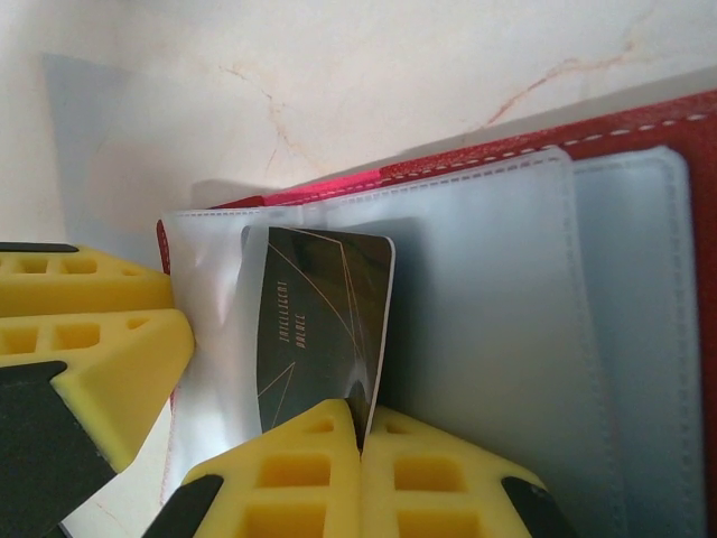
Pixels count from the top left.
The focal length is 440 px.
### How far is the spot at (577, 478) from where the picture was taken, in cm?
7 cm

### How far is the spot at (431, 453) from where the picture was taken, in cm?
7 cm

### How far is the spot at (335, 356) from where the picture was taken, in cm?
9 cm

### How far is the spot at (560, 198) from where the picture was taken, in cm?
7 cm

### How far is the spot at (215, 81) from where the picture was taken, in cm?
13 cm

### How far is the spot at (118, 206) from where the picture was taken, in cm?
19 cm

